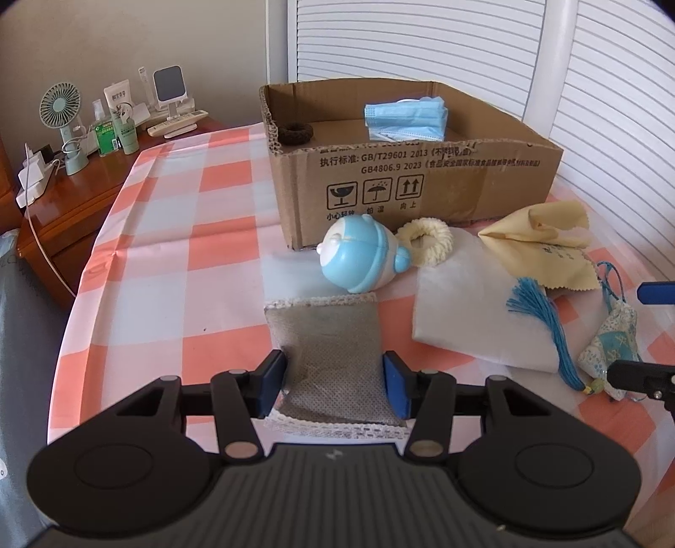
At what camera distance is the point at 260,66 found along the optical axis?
0.785 metres

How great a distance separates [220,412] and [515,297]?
0.189 metres

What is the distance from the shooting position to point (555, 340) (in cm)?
15.9

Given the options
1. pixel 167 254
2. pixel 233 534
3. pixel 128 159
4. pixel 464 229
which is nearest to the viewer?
pixel 233 534

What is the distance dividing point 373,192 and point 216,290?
12.0 cm

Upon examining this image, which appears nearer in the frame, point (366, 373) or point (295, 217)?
point (366, 373)

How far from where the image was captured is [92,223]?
1.316 feet

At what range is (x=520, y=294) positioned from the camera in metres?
0.182

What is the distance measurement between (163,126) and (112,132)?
0.118 metres

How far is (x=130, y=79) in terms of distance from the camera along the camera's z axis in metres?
0.564

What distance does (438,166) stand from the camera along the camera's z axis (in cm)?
19.3

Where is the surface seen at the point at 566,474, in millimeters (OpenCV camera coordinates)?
(45, 37, 39)

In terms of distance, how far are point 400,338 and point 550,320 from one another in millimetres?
103

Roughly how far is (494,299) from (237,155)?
0.303m

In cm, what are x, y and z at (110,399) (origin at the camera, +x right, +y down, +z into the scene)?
(-12.7, 6.7, 13.7)

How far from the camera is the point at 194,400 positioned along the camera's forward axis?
0.278ft

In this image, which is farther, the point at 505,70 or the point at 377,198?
the point at 505,70

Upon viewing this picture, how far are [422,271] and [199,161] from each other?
0.279 meters

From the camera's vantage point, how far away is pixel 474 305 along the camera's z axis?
0.180 metres

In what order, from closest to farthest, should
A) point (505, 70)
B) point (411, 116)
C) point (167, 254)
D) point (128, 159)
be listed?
point (167, 254)
point (411, 116)
point (505, 70)
point (128, 159)

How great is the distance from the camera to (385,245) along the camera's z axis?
0.171 metres

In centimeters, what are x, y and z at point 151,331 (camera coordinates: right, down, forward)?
(-11.3, 3.1, 17.0)

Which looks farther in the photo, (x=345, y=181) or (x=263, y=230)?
(x=263, y=230)
